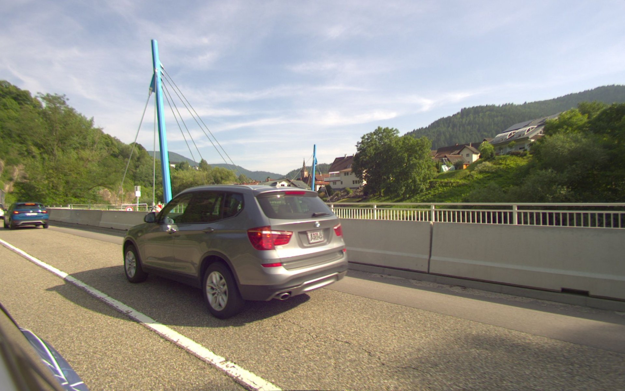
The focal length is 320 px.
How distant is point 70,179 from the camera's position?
37.3 metres

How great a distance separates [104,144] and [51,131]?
320 inches

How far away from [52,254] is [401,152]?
68620 millimetres

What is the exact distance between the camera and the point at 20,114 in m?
35.2

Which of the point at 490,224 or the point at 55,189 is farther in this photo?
the point at 55,189

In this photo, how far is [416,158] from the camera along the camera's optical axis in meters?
69.3

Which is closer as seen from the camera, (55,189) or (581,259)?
(581,259)

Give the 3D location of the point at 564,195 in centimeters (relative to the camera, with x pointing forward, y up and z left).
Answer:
(3550, -11, -2805)

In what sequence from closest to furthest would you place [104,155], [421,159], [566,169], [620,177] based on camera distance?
[620,177], [566,169], [104,155], [421,159]

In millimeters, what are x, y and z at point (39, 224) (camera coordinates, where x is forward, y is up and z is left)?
(17765, -1577, 14646)

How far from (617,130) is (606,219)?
5365 cm

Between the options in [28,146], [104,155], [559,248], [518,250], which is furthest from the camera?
[28,146]

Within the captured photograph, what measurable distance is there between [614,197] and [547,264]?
155 feet

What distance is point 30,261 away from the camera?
8.59 meters

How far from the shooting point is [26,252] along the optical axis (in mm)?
10163

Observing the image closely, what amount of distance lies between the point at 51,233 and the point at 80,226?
185 centimetres

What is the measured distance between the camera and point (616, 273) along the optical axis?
4177mm

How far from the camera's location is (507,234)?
5060mm

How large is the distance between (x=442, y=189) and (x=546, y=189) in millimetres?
32879

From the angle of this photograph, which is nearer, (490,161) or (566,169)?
(566,169)

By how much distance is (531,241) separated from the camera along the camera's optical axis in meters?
4.82

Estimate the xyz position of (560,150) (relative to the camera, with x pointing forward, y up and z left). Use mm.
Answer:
(40752, 5350, -31749)

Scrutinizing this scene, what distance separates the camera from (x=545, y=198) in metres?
36.3
